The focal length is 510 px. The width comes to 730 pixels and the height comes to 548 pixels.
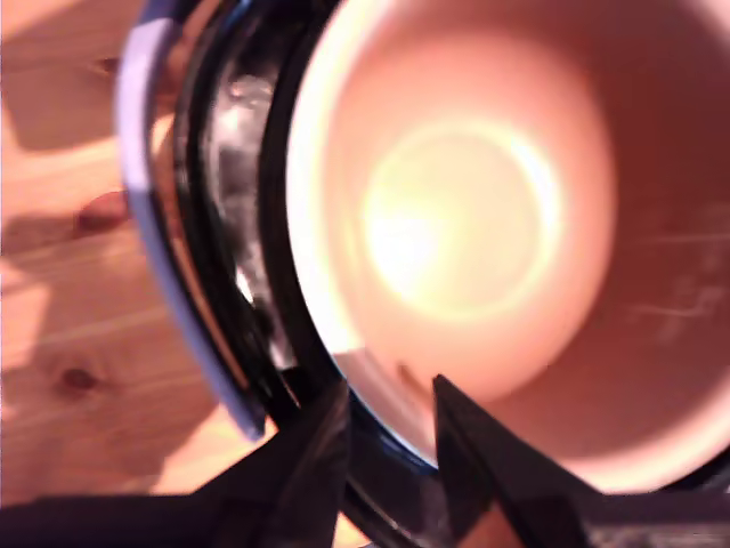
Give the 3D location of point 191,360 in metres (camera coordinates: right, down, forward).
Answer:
(-0.105, 0.052, 0.306)

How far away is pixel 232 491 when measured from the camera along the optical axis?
0.264ft

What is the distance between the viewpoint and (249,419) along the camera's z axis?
0.497ft

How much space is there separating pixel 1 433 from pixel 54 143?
16.2 centimetres

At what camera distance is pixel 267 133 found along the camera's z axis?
142 mm

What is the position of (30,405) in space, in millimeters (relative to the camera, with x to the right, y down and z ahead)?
(-187, 74, 287)

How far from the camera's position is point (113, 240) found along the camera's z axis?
29.4 cm

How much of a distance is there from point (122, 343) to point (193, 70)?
207mm

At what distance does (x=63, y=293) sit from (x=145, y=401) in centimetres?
7.6

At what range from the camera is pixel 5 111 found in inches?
10.98

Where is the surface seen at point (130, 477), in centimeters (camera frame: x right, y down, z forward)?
(-13.8, 11.9, 30.1)

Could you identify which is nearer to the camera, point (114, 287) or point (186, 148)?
point (186, 148)

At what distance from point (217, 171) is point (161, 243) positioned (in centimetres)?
2.5

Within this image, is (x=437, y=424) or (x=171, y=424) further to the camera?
(x=171, y=424)

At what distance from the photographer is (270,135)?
0.467ft

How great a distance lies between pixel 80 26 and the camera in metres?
0.287

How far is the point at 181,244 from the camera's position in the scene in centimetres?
14.6

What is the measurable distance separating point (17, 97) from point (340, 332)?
25.7 cm

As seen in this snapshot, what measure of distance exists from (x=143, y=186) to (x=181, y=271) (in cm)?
2.5

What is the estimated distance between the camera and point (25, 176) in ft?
0.926
